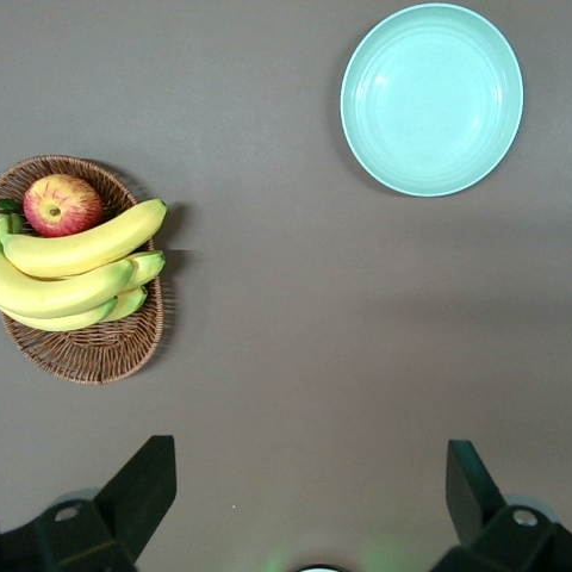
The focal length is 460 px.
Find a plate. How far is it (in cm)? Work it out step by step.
Location: (430, 95)
Edge pixels: (341, 100), (522, 100)
Span in pixels = 522 - 341 = 181 px
Physical span ≈ 19.7 cm
Distance = focal length × physical span / span in pixels = 460 × 19.7 / 181 = 50.1 cm
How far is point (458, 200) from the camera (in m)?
0.550
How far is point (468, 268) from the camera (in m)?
0.569
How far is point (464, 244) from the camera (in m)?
0.562
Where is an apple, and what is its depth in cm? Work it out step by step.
Location: (63, 205)
Edge pixels: (54, 174), (69, 234)
Span in pixels = √((69 - 54)² + (234 - 174)²) = 62 px
Physical span ≈ 6.5 cm
Distance = focal length × physical span / span in pixels = 460 × 6.5 / 62 = 48.2 cm
